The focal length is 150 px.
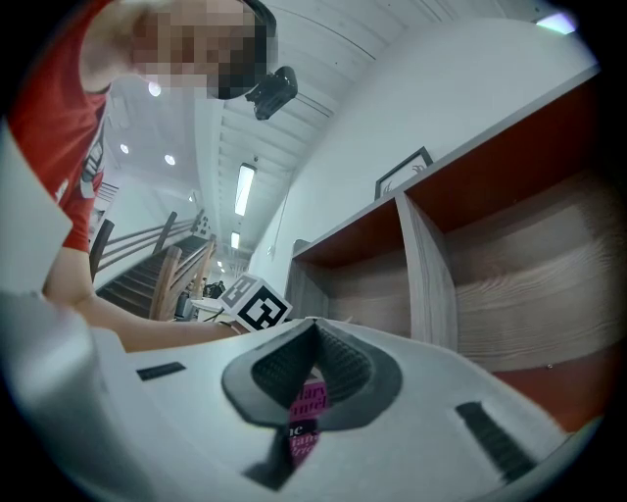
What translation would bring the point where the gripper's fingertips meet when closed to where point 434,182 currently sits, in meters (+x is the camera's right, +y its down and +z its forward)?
(0.126, -0.118, 0.010)

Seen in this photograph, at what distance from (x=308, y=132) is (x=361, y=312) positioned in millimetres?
1845

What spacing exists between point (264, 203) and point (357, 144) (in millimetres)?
2485

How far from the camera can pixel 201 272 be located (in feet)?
10.316

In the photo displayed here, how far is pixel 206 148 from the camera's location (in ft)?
4.580

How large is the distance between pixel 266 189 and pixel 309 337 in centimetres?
262.8

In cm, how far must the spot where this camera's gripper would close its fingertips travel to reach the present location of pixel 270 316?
10.5

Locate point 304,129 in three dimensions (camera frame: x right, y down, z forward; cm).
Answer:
(-11.4, -132.6, 139.9)

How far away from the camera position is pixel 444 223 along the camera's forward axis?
0.167 meters

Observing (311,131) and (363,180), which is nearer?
(363,180)

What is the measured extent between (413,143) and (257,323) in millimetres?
493

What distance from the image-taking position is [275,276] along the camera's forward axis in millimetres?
1079

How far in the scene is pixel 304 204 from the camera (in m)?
0.968

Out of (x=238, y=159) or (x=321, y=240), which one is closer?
(x=321, y=240)

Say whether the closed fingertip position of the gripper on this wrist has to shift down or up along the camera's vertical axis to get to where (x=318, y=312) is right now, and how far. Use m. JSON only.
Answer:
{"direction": "down", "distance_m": 0.119}

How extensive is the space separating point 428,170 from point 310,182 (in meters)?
0.995

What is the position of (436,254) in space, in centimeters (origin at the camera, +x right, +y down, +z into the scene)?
(13.6, 0.7, 13.7)

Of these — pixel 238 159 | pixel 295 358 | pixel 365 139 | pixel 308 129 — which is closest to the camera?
pixel 295 358

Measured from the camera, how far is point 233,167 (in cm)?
193.8

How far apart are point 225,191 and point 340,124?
2.477m

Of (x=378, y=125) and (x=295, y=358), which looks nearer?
(x=295, y=358)

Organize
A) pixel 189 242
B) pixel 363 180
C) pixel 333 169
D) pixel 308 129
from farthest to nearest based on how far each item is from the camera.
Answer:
pixel 189 242
pixel 308 129
pixel 333 169
pixel 363 180

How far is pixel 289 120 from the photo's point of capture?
4.260 feet

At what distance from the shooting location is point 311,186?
0.953 m

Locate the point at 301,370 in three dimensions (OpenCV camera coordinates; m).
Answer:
(-0.009, 0.083, 0.084)

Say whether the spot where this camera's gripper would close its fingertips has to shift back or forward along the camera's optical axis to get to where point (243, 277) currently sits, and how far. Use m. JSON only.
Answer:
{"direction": "forward", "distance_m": 0.115}

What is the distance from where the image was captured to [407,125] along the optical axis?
30.7 cm
